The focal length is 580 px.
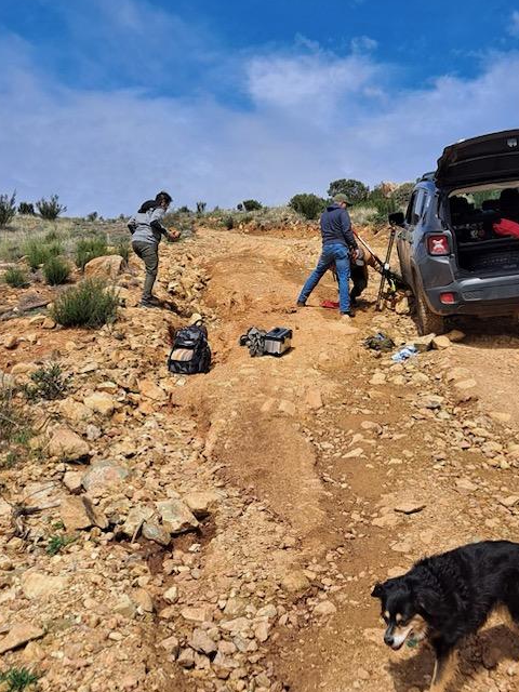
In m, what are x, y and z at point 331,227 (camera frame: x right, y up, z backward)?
(1.10, 1.81, -8.60)

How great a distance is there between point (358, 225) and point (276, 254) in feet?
13.4

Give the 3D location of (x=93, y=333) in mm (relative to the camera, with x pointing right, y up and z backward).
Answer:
(-2196, 192, -8030)

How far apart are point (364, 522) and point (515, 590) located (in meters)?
1.42

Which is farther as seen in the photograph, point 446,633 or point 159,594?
point 159,594

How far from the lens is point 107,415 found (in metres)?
5.87

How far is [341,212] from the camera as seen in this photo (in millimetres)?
8598

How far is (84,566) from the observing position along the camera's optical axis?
375 cm

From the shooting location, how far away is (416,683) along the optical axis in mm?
2831

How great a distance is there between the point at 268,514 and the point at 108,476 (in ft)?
4.26

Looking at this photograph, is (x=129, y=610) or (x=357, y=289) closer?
(x=129, y=610)

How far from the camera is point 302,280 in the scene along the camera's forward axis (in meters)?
12.1

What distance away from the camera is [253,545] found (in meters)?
4.00

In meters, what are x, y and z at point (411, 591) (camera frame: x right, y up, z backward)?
(0.69, -1.10, -2.64)

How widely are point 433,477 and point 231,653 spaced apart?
2.04m

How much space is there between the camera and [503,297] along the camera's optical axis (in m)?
6.23

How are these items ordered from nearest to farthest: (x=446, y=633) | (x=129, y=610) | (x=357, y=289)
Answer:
(x=446, y=633) → (x=129, y=610) → (x=357, y=289)

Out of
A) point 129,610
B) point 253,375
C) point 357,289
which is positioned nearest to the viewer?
point 129,610

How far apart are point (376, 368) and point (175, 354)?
2.52 meters

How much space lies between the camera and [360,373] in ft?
22.2

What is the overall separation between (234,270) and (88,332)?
15.6ft

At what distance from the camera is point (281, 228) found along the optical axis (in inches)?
777

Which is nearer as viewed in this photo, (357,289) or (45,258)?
(357,289)
